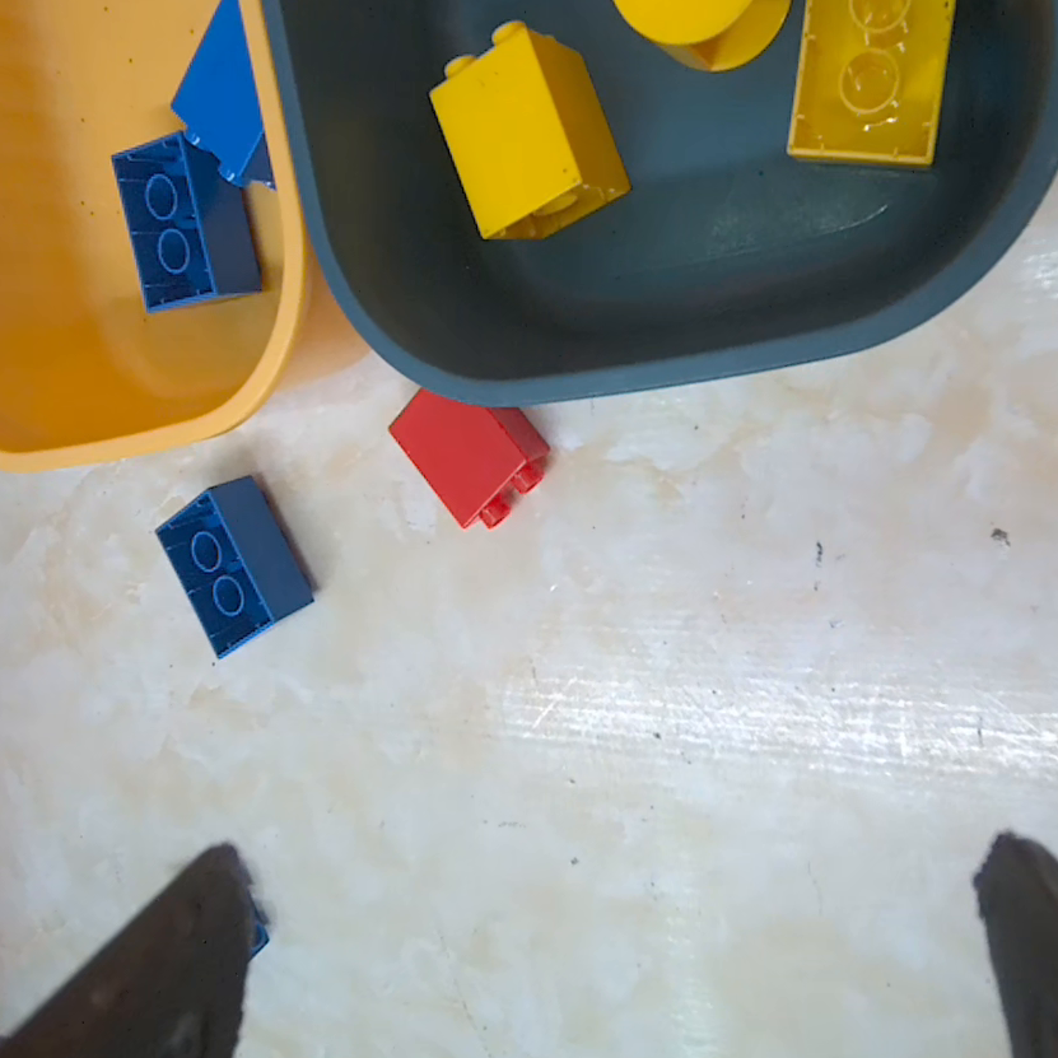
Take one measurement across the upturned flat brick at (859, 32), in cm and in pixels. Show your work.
Real span ≈ 3.1 cm
Edge pixels: (805, 26), (949, 44)
Apparent span = sqrt((949 - 805)^2 + (44 - 26)^2) = 145 px
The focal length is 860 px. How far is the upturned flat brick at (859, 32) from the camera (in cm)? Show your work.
Depth = focal length * real span / apparent span = 860 * 3.1 / 145 = 18.4 cm
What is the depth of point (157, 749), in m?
0.346
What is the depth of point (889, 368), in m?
0.220
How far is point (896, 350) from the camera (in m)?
0.219
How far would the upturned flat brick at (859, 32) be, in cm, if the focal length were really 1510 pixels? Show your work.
Depth = focal length * real span / apparent span = 1510 * 3.1 / 145 = 32.3 cm
